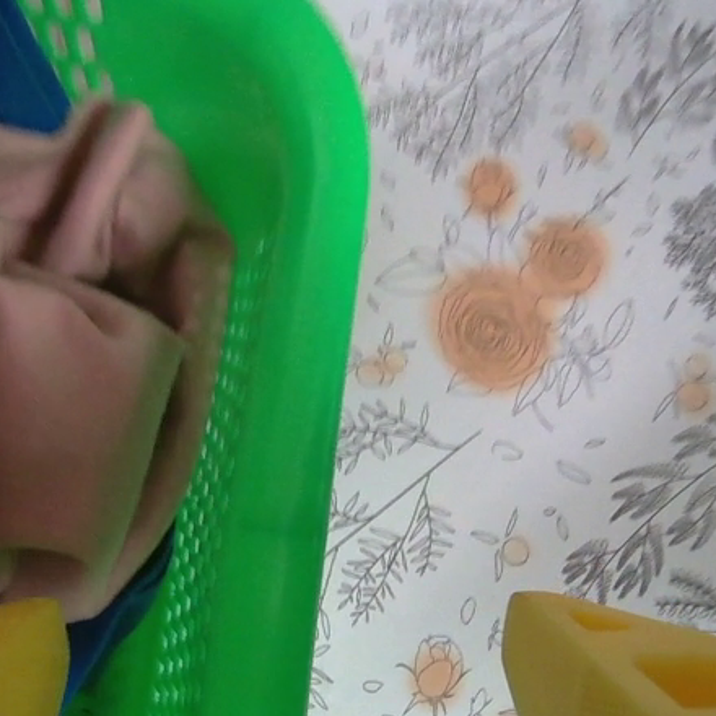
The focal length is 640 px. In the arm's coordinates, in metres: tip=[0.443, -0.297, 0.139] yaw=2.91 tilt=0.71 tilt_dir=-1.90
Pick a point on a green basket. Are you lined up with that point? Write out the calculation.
Green basket: at (246, 82)
Spot straight below the gripper: (275, 612)
Offset right in the picture ≈ -0.004 m
Offset up in the picture ≈ 0.113 m
Picture right, in the arm's axes = (cos(yaw), sin(yaw)) = (cos(2.91), sin(2.91)) = (-0.973, 0.230)
Picture up, in the arm's axes = (-sin(yaw), cos(yaw)) = (-0.230, -0.973)
Move = offset right × picture right + offset up × picture up = -0.004 × (-0.973, 0.230) + 0.113 × (-0.230, -0.973) = (-0.022, -0.111) m
New position = tip + move = (0.443, -0.297) + (-0.022, -0.111) = (0.421, -0.408) m
Length of the move = √((-0.022)² + (-0.111)²) = 0.113 m
Lined up (within 0.02 m)? 0.113 ≥ 0.02, so no
